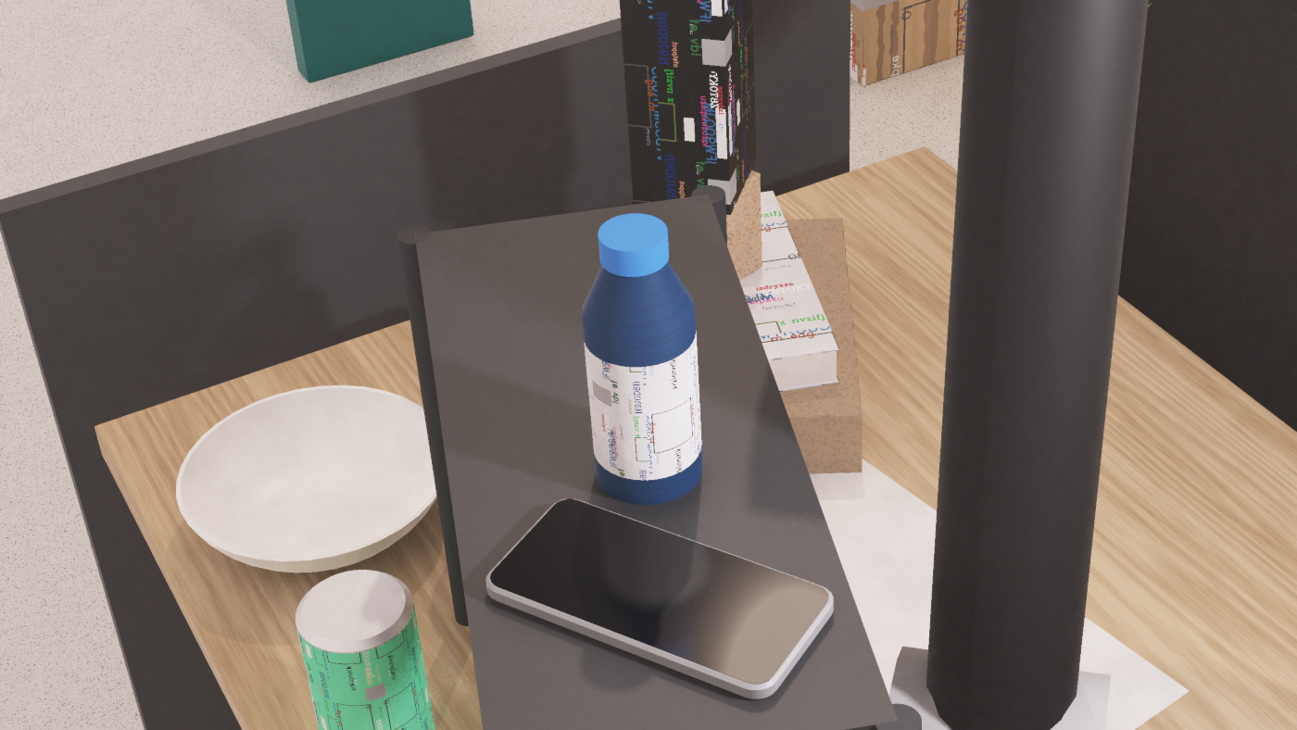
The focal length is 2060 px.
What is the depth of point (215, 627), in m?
1.319
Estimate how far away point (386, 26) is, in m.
3.403
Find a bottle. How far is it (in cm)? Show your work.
Position in the image: (642, 367)
Opposite edges: (586, 362), (696, 355)
Apparent span = √((696 - 586)² + (362 - 355)²) = 110 px
Physical span ≈ 4.9 cm
Depth = focal length × physical span / apparent span = 2060 × 4.9 / 110 = 91.8 cm
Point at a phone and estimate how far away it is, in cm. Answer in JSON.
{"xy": [662, 597], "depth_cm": 88.6}
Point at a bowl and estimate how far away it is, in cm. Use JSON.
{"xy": [309, 478], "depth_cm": 142.7}
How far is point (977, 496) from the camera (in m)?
0.918
